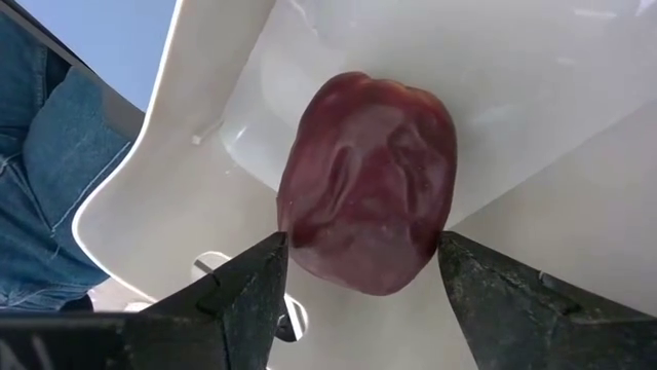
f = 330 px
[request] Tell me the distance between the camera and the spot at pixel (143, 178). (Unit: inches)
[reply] 4.8 inches
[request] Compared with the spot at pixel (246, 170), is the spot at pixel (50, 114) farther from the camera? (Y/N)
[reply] Y
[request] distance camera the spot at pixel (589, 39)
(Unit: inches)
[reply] 4.1 inches
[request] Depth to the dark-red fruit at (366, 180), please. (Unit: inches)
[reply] 4.3 inches
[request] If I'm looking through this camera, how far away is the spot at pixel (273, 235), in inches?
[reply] 3.9 inches
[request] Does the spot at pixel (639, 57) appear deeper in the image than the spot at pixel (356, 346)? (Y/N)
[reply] N
